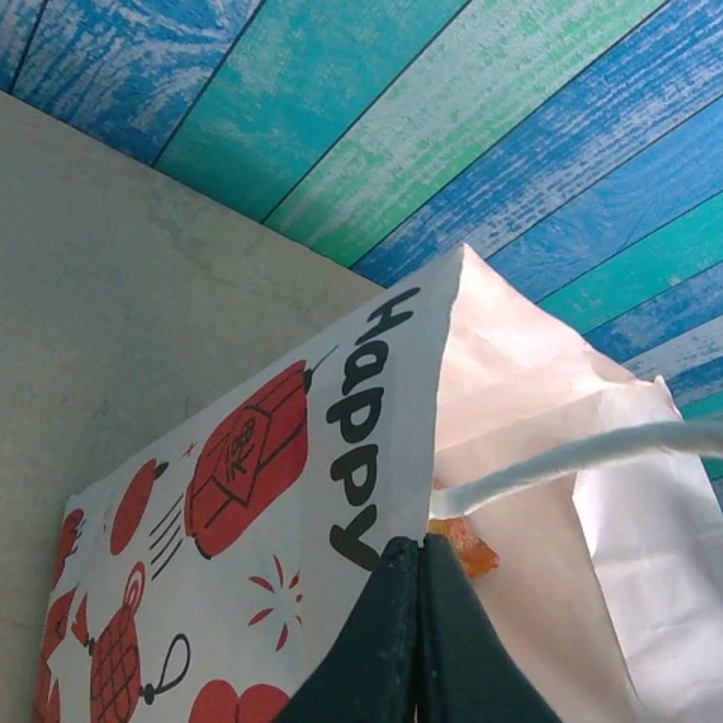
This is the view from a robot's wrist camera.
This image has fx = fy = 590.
I need to move sideways to line up with the bag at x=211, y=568, and the move is 5.2 centimetres left.
The forward distance from the fingertips along the approach axis to the bag is 3.8 centimetres.
